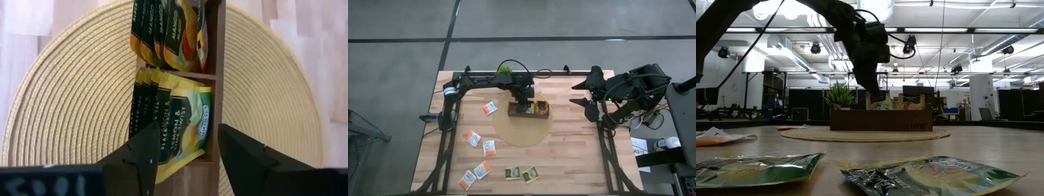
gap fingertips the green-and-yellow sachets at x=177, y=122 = 0.6 inches
